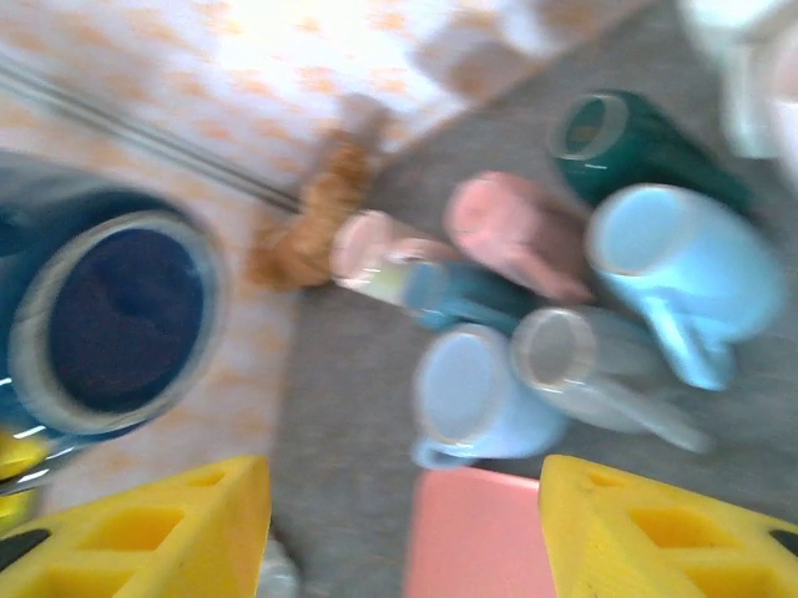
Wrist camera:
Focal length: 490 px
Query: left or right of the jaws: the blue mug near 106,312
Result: left
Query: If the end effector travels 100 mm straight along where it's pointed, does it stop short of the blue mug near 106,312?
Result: no
